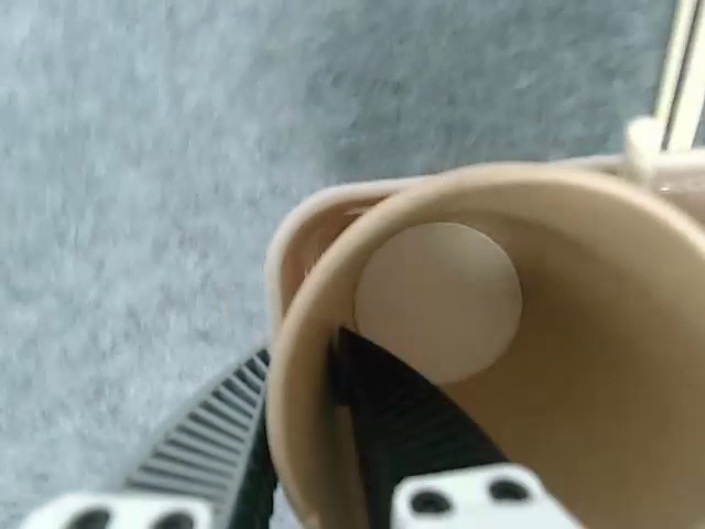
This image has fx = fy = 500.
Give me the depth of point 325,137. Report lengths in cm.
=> 21.3 centimetres
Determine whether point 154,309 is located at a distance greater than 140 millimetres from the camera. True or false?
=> true
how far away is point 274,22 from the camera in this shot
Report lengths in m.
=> 0.208 metres
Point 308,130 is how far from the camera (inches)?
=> 8.4 inches
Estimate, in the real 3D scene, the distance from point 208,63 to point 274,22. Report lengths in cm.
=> 3.2 centimetres
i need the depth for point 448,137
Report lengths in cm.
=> 21.2 centimetres
